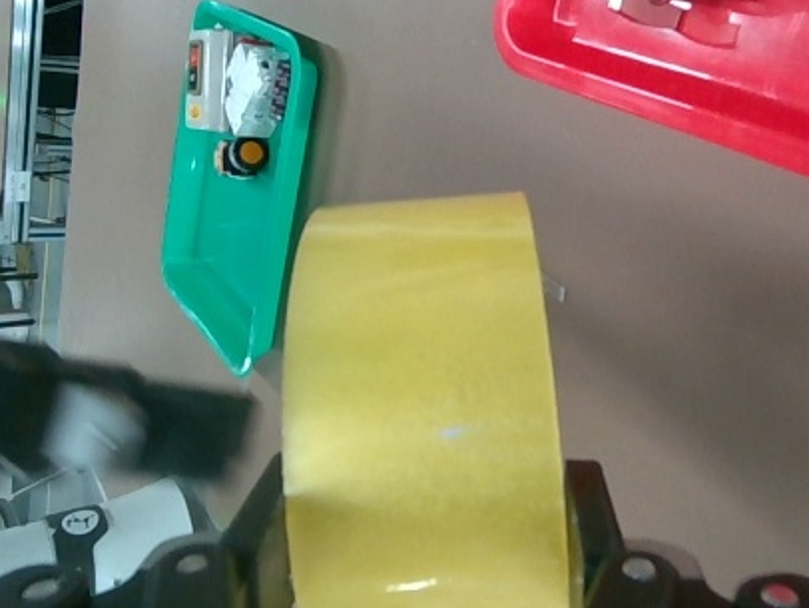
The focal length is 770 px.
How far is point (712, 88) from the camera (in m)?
0.375
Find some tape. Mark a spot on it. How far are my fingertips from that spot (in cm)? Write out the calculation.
Where the fingertips would meet: pixel (442, 499), depth ≈ 16.4 cm
Tape: pixel (423, 463), depth ≈ 13.5 cm
Forward = object depth - fingertip depth = 13.5 - 16.4 = -2.9 cm
Right of the fingertips ≈ -0.1 cm
Down from the fingertips ≈ -1.7 cm
Distance = √(forward² + right² + down²) = √((-2.9)² + (-0.1)² + (-1.7)²) = 3.4 cm
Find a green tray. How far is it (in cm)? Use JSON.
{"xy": [230, 226], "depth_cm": 81.9}
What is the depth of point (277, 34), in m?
0.675
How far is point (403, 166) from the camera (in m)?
0.580
